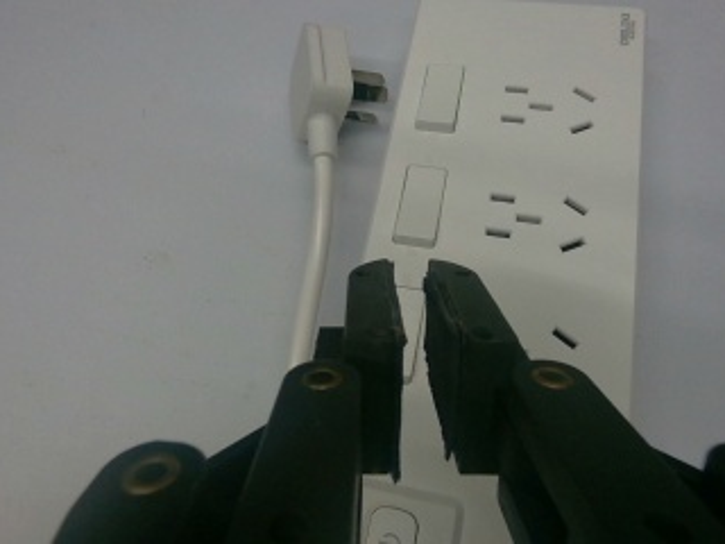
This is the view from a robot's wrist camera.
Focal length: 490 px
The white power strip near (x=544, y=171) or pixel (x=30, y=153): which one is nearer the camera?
the white power strip near (x=544, y=171)
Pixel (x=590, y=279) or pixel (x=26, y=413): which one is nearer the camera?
pixel (x=590, y=279)
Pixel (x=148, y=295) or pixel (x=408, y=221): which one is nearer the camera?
pixel (x=408, y=221)
